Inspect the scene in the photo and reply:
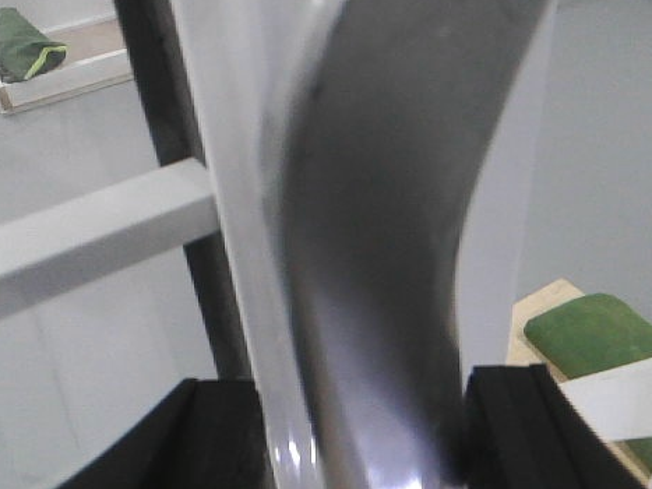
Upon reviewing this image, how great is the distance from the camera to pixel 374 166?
0.277ft

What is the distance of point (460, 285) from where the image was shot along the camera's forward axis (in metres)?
0.286

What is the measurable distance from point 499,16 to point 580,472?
2.27 inches

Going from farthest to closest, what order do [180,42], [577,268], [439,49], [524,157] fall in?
1. [577,268]
2. [524,157]
3. [180,42]
4. [439,49]

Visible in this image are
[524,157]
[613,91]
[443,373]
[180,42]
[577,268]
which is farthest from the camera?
[613,91]

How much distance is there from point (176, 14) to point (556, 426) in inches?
6.22

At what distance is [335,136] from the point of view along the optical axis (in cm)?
8.1

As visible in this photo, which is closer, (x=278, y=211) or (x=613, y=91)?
(x=278, y=211)

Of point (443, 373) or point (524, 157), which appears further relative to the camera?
point (524, 157)

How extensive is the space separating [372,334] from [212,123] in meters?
0.135

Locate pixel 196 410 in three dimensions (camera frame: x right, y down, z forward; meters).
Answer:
(-0.020, 0.025, 0.106)

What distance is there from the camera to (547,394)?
103mm

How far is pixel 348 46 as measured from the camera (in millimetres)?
77

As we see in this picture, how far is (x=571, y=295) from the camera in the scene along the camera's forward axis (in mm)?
1519

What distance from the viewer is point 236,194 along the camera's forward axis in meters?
0.235

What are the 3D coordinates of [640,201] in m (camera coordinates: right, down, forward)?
(0.737, -0.100, 1.602)

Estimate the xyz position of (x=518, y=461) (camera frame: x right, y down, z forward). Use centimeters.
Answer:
(2.5, 2.8, 9.0)

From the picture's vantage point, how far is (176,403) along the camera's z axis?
0.105 meters

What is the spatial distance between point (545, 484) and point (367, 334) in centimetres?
2.9

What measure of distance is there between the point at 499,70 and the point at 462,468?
6.5cm

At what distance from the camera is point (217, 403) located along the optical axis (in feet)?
0.353

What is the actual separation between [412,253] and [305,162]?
0.068 ft

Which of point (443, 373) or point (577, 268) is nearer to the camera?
point (443, 373)
